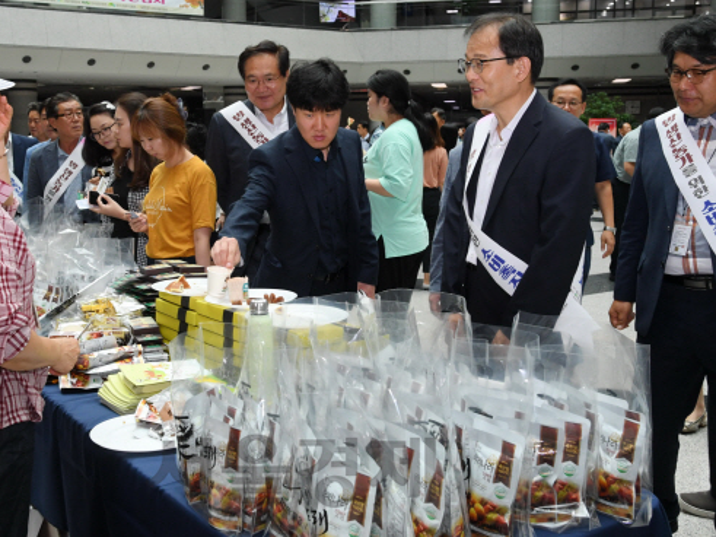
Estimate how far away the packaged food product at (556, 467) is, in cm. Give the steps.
Opposite edges: (559, 409), (557, 528)
Actual size ≈ 18.9 cm
Apparent size = √((559 - 557)² + (528 - 409)²) = 119 px
Focal length ≈ 700 px
Depth = focal length · actual size / apparent size = 700 · 18.9 / 119 = 111.2 cm
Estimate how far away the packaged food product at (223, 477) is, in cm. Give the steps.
Opposite edges: (221, 420), (226, 533)
Actual size ≈ 18.4 cm
Apparent size = √((226 - 221)² + (533 - 420)²) = 113 px
Depth = focal length · actual size / apparent size = 700 · 18.4 / 113 = 114.0 cm
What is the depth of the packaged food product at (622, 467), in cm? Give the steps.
Opposite edges: (620, 399), (619, 521)
Actual size ≈ 19.8 cm
Apparent size = √((620 - 619)² + (521 - 399)²) = 122 px
Depth = focal length · actual size / apparent size = 700 · 19.8 / 122 = 113.6 cm
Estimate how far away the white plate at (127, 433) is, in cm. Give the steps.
Opposite edges: (89, 437), (175, 437)
Actual size ≈ 17.9 cm
Apparent size = 175 - 89 = 86 px
Depth = focal length · actual size / apparent size = 700 · 17.9 / 86 = 145.7 cm
